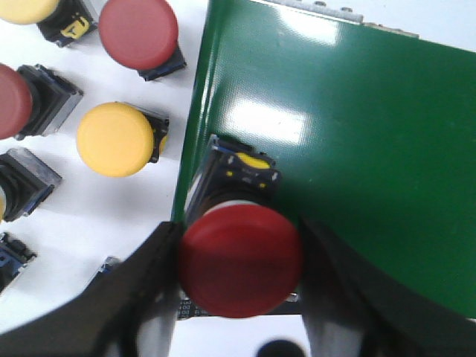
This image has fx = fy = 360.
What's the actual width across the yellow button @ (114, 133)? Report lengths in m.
0.038 metres
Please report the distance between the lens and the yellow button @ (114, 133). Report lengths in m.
0.186 metres
